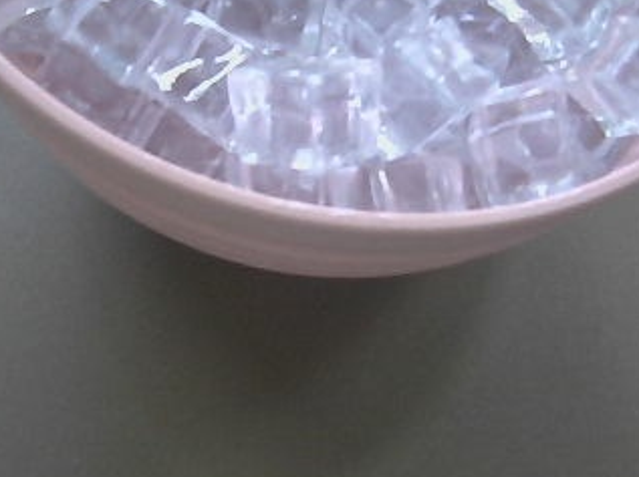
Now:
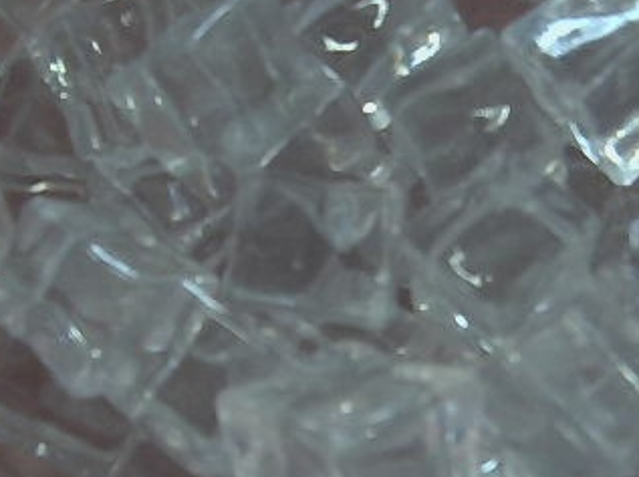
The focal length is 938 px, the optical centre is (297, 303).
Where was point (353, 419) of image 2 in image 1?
[312, 85]
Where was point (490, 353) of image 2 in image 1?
[384, 59]
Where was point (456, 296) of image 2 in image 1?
[356, 33]
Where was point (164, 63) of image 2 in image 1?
out of view
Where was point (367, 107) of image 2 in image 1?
out of view
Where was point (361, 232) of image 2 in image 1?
out of view
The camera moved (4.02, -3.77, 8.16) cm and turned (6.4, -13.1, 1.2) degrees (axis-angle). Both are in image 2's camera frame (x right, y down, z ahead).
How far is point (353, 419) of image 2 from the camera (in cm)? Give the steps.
Match in image 1: (312, 85)
Lens distortion: small
Corrected for the turn = (312, 85) rotated by (-6.4, 13.1, -1.2) degrees = (525, 186)
Shift in y = 186 - 419 = -233 px
Pixels from centre = 186 - 303 = -117 px
Depth = (focal length · move down - pixels from centre · move ahead) / shift = (938 · (-3.77) - (-117) · 8.16) / (-233) = (-3536.26 - (-954.72)) / (-233) = -2581.54 / (-233) = 11.1 cm
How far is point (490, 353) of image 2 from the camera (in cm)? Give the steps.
Match in image 1: (384, 59)
Lens distortion: small
Corrected for the turn = (384, 59) rotated by (-6.4, 13.1, -1.2) degrees = (600, 156)
Shift in y = 156 - 353 = -197 px
Pixels from centre = 156 - 303 = -147 px
Depth = (focal length · move down - pixels from centre · move ahead) / shift = (938 · (-3.77) - (-147) · 8.16) / (-197) = (-3536.26 - (-1199.52)) / (-197) = -2336.74 / (-197) = 11.9 cm
